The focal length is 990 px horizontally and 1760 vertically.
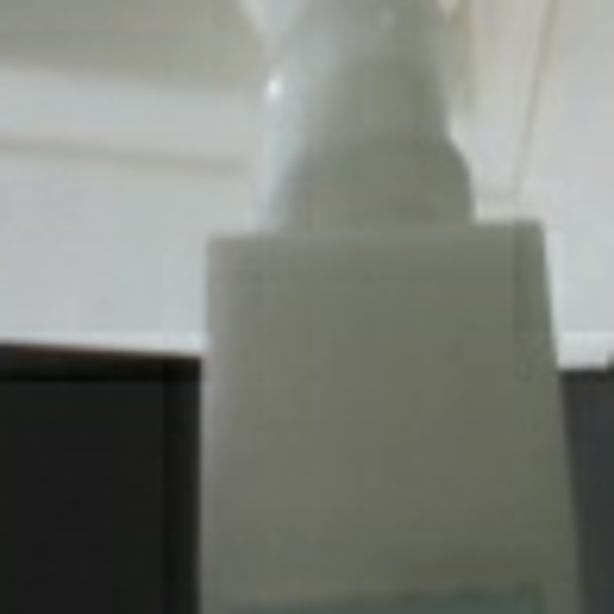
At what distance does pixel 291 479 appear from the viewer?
0.077 m

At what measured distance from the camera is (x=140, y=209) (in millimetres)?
137

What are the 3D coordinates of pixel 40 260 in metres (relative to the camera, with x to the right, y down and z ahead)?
(-0.037, -0.004, 0.138)

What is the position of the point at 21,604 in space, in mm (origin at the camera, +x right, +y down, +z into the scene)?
(-61, 36, 214)

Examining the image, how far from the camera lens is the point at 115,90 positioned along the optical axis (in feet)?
0.435

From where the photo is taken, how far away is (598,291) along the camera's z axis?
14.2 cm

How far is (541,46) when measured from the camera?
4.95 inches

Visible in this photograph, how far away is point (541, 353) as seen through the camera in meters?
0.079

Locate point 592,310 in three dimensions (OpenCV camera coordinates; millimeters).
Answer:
(42, 0, 144)

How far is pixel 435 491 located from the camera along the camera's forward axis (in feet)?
0.251

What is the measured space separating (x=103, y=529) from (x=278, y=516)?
0.135m

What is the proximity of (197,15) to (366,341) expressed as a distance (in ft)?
0.220

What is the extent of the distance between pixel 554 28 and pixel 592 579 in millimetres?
111

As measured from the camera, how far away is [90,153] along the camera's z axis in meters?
0.134

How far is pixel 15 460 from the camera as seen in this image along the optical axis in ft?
0.641

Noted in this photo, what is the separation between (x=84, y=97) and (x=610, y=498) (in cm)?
12.5

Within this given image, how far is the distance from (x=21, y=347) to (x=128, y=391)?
0.065 feet
